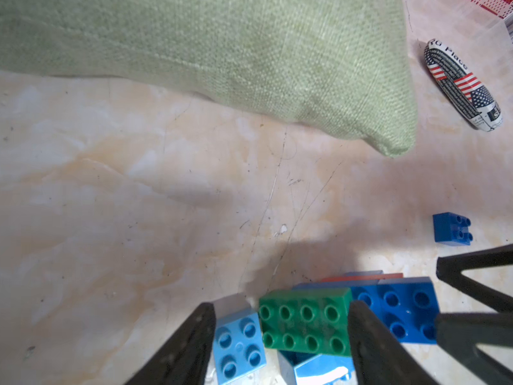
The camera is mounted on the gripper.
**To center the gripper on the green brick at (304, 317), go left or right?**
right

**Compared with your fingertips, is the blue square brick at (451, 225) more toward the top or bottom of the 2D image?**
top

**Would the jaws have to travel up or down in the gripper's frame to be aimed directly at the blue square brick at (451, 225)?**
down

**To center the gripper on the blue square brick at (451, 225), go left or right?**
right

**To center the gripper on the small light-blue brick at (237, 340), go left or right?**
left

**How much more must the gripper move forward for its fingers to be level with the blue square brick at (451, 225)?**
5 in

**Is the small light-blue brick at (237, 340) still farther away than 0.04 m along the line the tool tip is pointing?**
no

